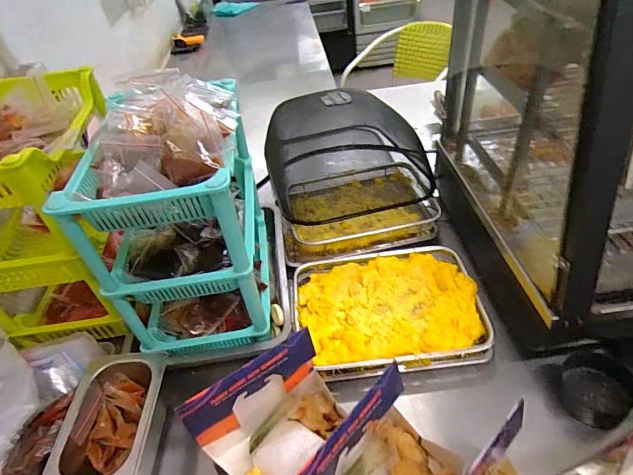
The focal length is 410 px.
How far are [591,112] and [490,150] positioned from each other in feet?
1.269

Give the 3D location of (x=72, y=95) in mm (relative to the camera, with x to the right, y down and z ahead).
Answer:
(-375, -219, 626)

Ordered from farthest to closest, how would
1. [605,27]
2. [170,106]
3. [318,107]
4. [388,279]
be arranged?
[318,107], [388,279], [170,106], [605,27]

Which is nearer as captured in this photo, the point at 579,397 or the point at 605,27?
the point at 605,27

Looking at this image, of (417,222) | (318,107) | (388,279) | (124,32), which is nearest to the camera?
(388,279)

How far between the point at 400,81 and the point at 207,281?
211.1cm

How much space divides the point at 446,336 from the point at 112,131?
553 mm

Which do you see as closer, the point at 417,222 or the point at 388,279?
the point at 388,279

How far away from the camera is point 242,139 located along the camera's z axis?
70.3 centimetres

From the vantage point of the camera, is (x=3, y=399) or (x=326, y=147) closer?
(x=3, y=399)

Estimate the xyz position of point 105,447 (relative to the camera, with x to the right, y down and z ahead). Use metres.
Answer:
(-0.280, 0.278, 0.540)

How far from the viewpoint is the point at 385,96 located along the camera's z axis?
1184mm

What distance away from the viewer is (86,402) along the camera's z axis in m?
0.539

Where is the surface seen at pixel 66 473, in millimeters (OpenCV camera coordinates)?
(-304, 287, 496)

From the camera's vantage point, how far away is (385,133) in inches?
42.62

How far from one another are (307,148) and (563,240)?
0.708 m

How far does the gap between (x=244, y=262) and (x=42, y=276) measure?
348mm

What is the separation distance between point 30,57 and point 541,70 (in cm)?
99.8

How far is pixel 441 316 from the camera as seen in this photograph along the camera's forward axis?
2.104 feet

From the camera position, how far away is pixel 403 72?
228.6cm

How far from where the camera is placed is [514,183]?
599 millimetres

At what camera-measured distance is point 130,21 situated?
142.5cm

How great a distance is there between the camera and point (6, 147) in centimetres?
53.8
